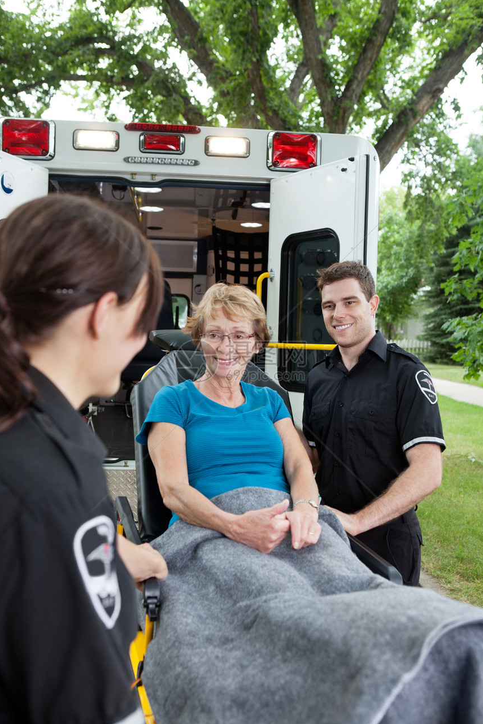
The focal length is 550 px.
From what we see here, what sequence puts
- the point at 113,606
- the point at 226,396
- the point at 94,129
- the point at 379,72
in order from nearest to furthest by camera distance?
the point at 113,606, the point at 226,396, the point at 94,129, the point at 379,72

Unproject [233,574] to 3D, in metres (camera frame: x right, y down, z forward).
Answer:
(-0.02, 0.60, 1.56)

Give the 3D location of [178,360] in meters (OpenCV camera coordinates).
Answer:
(-0.31, -0.01, 2.73)

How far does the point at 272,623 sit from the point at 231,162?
3.04 m

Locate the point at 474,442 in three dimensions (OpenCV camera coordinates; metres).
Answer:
(3.35, 1.16, 7.97)

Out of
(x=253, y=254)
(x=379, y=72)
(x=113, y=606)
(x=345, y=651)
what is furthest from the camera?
(x=379, y=72)

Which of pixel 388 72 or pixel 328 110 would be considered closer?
pixel 328 110

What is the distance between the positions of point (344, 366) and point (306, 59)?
6835mm

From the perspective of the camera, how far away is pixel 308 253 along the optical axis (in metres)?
3.64

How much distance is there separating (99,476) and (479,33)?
9313 mm

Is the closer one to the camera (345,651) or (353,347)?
(345,651)

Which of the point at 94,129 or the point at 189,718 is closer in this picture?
the point at 189,718

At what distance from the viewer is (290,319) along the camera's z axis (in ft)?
12.6

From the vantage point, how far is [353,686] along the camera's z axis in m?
0.97

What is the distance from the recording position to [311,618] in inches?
44.9

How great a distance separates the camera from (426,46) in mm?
9150

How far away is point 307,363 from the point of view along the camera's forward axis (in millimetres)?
3783

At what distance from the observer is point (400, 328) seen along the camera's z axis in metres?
32.8

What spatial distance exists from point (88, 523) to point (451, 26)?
9.40 meters

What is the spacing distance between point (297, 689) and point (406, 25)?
30.1 feet

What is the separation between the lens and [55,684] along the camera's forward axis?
0.76 m

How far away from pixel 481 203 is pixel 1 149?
164 inches

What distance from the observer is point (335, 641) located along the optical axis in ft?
3.45
